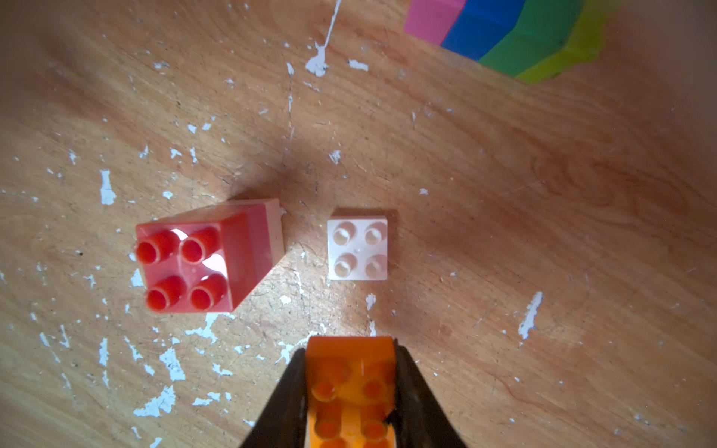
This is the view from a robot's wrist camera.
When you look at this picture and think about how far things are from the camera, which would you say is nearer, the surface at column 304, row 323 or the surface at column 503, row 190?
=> The surface at column 503, row 190
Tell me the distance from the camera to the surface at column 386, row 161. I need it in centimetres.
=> 13.4 cm
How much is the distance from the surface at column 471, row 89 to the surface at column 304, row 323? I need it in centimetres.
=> 15.3 cm
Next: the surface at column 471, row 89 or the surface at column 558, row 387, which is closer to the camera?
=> The surface at column 471, row 89
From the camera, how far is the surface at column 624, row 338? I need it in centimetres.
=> 14.1 cm
